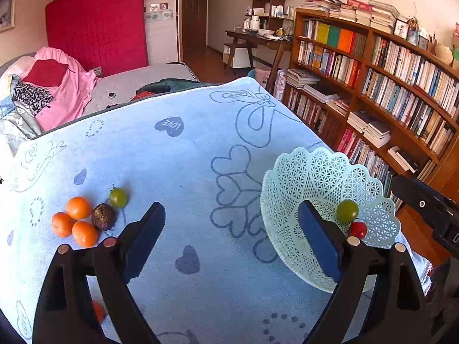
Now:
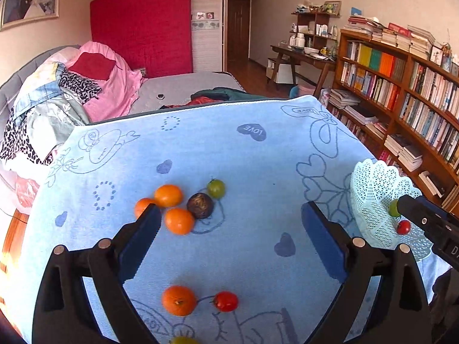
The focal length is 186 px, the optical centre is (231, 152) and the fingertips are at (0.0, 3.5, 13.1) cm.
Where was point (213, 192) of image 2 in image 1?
[114, 201]
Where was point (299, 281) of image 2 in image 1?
[205, 302]
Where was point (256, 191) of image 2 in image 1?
[161, 197]
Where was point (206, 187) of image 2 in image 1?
[109, 196]
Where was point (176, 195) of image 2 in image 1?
[83, 207]
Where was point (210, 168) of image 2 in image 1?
[119, 174]
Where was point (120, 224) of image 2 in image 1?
[46, 238]
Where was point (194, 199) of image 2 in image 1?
[95, 211]
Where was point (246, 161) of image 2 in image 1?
[156, 162]
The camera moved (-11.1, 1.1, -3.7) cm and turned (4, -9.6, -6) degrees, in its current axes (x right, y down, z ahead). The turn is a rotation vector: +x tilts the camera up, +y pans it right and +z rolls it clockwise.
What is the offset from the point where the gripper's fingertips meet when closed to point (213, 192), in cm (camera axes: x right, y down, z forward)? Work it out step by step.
Same point in image 1: (114, 201)
Lens distortion: too large to triangulate
Depth ≈ 28.0 cm
Right of the camera = (x − centre x) × depth / focal length = (213 − 231) × 28.0 / 186 = -2.7 cm
Down from the camera = (y − centre y) × depth / focal length = (192 − 152) × 28.0 / 186 = 6.0 cm
From the fingertips = (right, down, depth) − fingertips = (-2.7, 6.0, 28.0) − (0.0, 3.5, 13.1) = (-2.7, 2.5, 14.9) cm
Between the fingers? no
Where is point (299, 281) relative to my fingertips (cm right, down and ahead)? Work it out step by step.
Same point in image 1: (205, 302)
Lens distortion: too large to triangulate
Depth ≈ 18.7 cm
Right of the camera ≈ 8.9 cm
Down from the camera ≈ 16.8 cm
From the fingertips = (right, down, depth) − fingertips = (8.9, 16.8, 18.7) − (0.0, 3.5, 13.1) = (8.9, 13.3, 5.6) cm
Between the fingers? no
